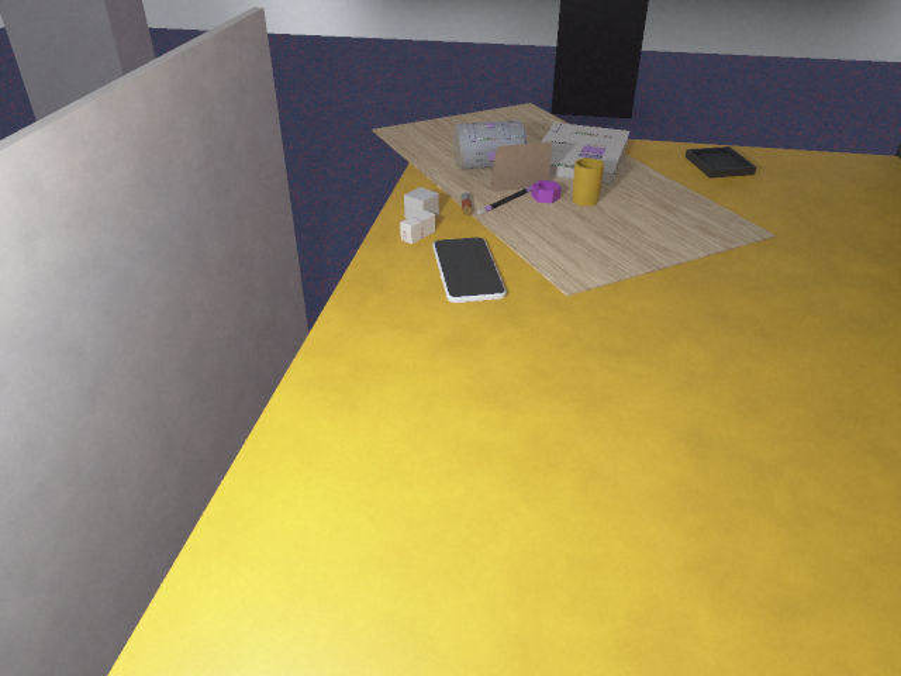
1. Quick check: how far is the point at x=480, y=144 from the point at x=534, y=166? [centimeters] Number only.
9.9
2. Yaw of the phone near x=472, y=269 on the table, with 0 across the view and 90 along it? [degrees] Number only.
81
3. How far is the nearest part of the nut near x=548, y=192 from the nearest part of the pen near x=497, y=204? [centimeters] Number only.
1.0
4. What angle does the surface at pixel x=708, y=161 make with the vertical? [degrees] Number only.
84
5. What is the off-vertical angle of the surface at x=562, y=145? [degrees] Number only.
90
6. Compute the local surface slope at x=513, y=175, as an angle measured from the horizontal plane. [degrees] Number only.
90
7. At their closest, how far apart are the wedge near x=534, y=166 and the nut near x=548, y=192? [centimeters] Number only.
1.9
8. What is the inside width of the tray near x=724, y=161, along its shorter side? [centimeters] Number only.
7.2
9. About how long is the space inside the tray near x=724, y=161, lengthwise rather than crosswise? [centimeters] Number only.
8.6
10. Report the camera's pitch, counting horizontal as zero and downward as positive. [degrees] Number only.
36
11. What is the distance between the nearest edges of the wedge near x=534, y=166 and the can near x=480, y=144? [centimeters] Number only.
4.0
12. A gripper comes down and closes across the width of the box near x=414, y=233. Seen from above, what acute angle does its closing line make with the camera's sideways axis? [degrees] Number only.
40
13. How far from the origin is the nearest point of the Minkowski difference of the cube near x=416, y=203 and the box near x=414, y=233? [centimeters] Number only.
1.1
